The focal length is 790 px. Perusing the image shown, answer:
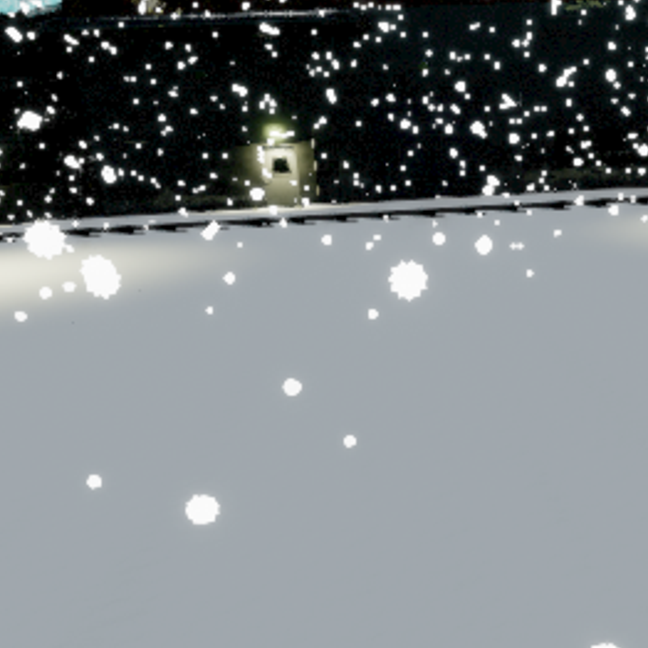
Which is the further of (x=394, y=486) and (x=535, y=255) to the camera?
(x=535, y=255)

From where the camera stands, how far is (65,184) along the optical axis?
122 feet

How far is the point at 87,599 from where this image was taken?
4.72 m

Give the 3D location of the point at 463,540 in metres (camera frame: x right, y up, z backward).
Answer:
(0.89, -1.38, -4.83)

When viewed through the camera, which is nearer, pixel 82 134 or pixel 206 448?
pixel 206 448

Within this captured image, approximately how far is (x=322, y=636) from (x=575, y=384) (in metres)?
4.78

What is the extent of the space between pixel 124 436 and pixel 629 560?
4.96 meters

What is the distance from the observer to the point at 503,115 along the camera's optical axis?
3515 centimetres

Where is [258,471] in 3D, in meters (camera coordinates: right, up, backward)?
(-0.50, -1.20, -6.45)

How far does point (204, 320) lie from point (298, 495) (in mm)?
7509

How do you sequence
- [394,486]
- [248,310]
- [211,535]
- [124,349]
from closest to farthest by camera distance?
[211,535] < [394,486] < [124,349] < [248,310]

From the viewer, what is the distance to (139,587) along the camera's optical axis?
15.7 feet

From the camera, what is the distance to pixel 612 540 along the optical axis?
180 inches

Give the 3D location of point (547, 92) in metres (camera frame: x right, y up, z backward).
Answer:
(9.81, 9.83, -34.86)

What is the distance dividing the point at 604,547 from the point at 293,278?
12.7 metres

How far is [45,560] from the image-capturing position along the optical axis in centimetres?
531

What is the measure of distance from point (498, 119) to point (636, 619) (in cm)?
3368

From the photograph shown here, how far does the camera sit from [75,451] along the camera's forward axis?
7.43 meters

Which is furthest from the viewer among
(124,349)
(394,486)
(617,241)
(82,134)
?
(82,134)

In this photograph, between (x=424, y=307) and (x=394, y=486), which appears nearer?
(x=394, y=486)

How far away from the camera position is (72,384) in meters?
9.80

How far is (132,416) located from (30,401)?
157 centimetres

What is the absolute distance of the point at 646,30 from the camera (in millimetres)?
34089
